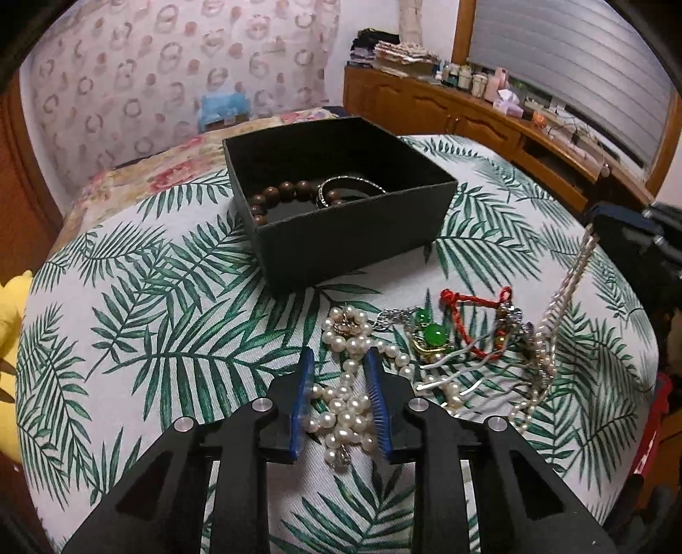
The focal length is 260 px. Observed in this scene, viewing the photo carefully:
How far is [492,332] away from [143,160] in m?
1.445

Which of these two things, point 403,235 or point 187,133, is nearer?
point 403,235

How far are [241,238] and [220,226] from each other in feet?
0.089

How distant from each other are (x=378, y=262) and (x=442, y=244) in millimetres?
59

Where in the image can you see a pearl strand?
[569, 286]

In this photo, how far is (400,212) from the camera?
0.467 ft

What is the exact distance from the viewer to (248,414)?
72 millimetres

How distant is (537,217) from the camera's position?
0.783 ft

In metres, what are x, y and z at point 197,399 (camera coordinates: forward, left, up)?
(0.114, 0.075, -0.058)

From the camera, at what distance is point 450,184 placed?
0.143m

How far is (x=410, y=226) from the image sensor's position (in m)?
0.159

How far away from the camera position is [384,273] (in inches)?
6.72

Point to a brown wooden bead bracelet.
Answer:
(279, 196)

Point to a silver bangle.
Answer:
(350,188)

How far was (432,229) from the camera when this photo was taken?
0.573ft

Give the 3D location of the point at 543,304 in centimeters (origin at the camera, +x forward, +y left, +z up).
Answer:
(16.5, -16.3, -1.1)

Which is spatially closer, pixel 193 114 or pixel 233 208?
pixel 233 208

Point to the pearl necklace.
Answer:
(348, 384)

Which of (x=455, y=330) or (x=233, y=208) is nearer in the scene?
(x=455, y=330)

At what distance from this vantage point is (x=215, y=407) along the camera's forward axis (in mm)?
113

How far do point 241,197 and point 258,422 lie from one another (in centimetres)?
10.6
